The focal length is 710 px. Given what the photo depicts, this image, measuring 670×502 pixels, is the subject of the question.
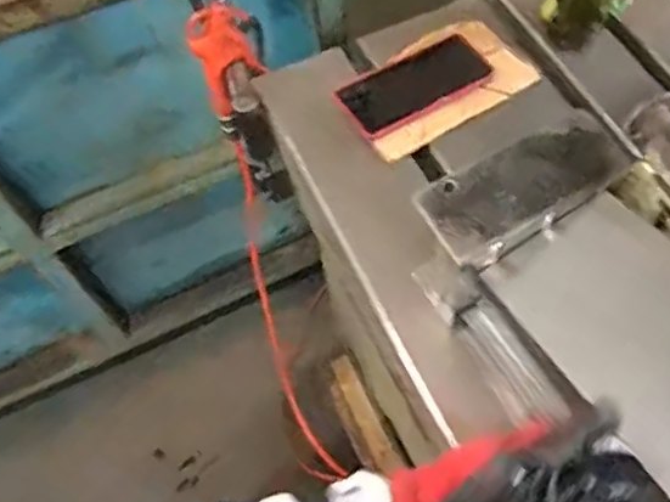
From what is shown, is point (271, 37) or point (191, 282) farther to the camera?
point (191, 282)

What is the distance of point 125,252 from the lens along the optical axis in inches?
54.36

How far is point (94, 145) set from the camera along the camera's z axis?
3.806 feet

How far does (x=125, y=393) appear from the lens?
5.897 feet

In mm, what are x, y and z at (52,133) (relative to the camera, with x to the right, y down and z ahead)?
(-419, -177, 1107)

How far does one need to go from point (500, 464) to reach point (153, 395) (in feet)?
5.019

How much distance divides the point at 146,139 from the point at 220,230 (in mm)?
339

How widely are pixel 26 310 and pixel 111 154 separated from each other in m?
0.413

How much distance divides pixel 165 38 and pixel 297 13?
0.193 metres

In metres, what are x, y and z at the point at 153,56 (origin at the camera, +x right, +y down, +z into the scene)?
(-0.265, -0.288, 1.077)

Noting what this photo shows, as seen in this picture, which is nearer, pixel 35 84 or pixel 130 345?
pixel 35 84

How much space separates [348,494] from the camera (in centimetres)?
39.3

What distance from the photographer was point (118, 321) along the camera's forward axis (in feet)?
5.189

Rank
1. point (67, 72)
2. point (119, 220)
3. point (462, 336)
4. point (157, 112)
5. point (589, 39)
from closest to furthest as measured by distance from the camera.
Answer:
point (462, 336), point (589, 39), point (67, 72), point (157, 112), point (119, 220)

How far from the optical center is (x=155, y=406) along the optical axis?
1.805 m

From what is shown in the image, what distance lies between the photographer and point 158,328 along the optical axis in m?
1.681

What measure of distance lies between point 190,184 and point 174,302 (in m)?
0.413

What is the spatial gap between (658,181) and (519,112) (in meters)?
0.254

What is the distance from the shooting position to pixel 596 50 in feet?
2.460

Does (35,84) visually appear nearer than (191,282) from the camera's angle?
Yes

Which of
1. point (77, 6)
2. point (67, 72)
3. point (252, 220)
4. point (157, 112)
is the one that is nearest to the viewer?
point (77, 6)

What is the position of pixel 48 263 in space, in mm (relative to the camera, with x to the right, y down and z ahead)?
(-496, 20, 1294)

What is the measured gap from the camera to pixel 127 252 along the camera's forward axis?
1384 mm
